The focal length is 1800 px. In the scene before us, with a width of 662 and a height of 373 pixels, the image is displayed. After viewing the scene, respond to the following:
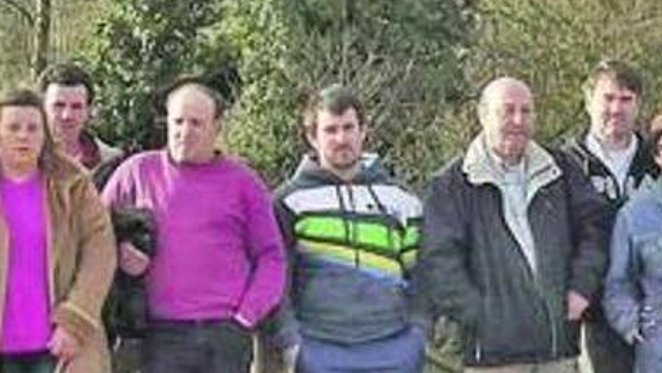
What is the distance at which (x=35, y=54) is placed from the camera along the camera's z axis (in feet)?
70.3

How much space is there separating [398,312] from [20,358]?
1395 millimetres

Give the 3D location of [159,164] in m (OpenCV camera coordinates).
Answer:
(-0.63, -0.08, 6.66)

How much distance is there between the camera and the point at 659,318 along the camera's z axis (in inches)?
264

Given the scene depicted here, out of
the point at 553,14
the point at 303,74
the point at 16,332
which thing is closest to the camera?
the point at 16,332

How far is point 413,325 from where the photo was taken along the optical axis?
673 centimetres

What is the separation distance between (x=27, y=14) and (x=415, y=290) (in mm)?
15847

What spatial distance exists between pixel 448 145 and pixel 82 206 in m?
9.43

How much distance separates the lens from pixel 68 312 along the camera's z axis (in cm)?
627

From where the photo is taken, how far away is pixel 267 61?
52.2 feet

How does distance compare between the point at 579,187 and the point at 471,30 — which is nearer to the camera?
the point at 579,187

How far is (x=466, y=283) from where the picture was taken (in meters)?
6.74

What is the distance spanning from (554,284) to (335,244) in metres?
0.85

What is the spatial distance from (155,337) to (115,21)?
12623 millimetres

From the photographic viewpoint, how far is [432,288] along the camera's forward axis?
6.74 m

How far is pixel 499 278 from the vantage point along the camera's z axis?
673 centimetres

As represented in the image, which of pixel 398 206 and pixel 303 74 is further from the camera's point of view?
pixel 303 74

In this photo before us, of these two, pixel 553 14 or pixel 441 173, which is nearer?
pixel 441 173

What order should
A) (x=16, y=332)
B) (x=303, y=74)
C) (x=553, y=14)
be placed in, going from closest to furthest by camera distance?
(x=16, y=332) < (x=303, y=74) < (x=553, y=14)

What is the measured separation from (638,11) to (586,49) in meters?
1.08

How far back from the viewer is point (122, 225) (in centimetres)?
646

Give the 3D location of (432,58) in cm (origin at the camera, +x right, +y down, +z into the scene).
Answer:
(90, -113, 1605)

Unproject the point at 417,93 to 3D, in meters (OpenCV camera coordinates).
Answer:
(0.75, -0.81, 15.84)
